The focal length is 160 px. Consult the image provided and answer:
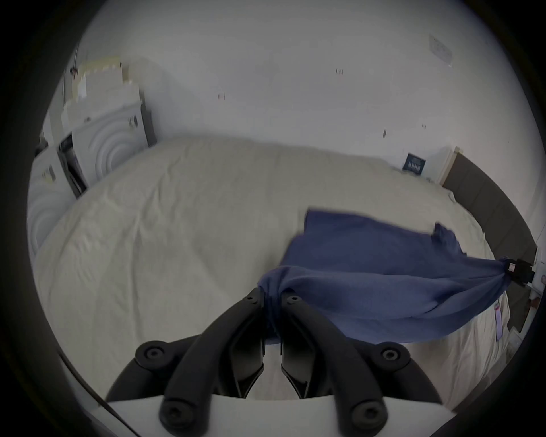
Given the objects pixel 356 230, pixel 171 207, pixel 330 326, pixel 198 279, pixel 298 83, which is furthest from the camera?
pixel 298 83

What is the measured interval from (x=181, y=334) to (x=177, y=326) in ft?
0.050

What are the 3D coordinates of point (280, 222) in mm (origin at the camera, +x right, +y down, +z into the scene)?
(16, 7, 352)

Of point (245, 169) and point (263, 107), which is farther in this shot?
point (263, 107)

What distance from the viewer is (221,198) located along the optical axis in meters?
0.401

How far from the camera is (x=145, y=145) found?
2.735 feet

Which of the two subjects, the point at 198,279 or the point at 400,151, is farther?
the point at 400,151

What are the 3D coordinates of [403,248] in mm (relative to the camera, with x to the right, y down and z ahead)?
(304, 68, 294)

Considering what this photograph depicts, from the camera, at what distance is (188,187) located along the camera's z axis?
0.431m

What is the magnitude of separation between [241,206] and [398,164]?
40.94 inches

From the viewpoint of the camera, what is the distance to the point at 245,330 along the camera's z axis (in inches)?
2.56

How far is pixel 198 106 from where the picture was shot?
78.2 cm

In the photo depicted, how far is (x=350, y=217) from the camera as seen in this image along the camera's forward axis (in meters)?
0.358

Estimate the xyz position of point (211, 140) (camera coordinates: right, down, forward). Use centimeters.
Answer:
(-35.4, -44.5, 80.1)

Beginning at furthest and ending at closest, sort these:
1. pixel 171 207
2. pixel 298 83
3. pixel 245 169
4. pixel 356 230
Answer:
1. pixel 298 83
2. pixel 245 169
3. pixel 171 207
4. pixel 356 230

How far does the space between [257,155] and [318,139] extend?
1.401 feet

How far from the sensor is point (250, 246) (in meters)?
0.301

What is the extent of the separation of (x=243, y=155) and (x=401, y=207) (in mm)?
633

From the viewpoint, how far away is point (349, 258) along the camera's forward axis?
0.903 feet

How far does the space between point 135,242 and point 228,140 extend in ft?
2.384

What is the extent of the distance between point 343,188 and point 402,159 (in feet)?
2.394

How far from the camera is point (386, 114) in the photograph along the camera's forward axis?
635 millimetres

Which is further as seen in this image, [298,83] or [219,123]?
[219,123]
